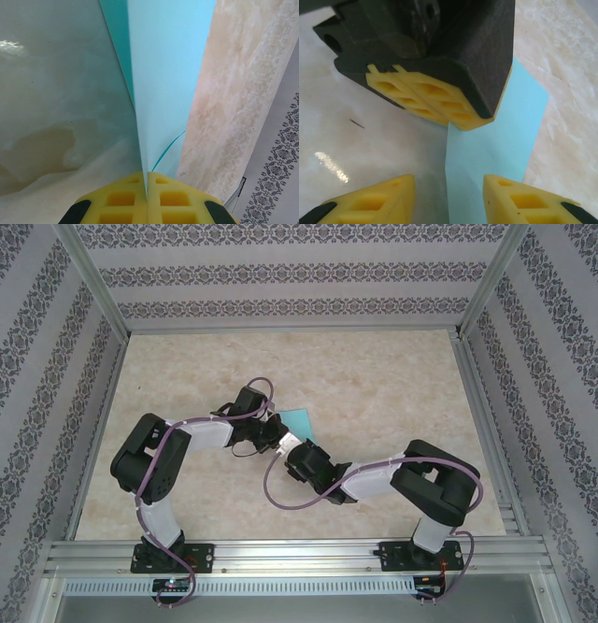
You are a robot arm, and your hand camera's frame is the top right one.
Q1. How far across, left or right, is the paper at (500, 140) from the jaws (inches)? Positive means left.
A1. -1.7

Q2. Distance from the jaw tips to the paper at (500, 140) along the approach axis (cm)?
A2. 6.1

